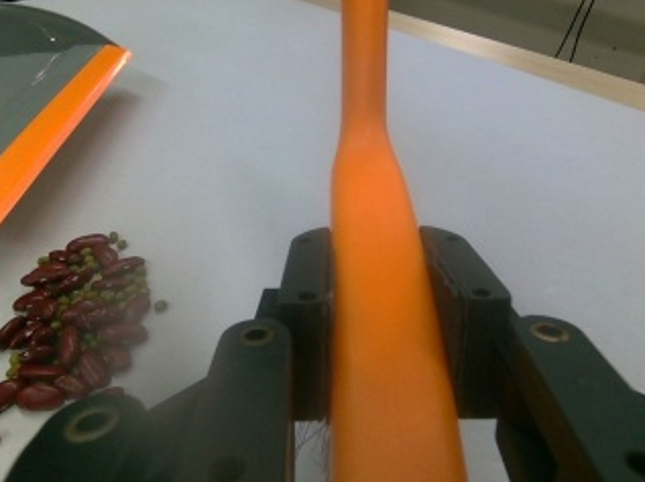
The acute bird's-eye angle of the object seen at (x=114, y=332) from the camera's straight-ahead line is 86 deg.
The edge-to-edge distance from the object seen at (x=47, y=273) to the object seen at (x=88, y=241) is 0.01 m.
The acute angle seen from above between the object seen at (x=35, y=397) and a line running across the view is 2 deg.
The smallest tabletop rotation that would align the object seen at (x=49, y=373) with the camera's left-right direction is 3 deg.
